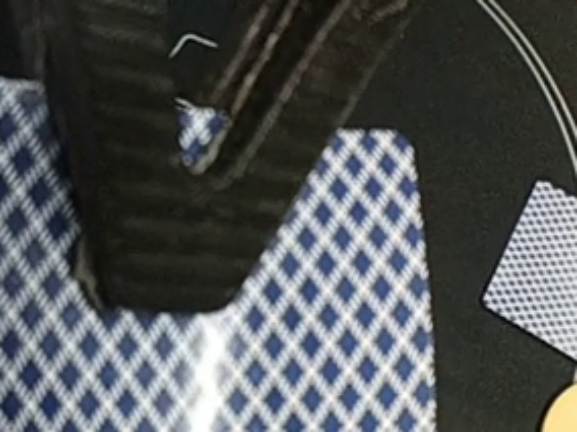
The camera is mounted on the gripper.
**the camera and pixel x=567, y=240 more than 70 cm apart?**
Nope

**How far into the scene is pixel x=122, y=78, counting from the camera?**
Looks like 6.0 cm.

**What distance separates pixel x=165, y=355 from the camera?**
About 6.7 cm from the camera.

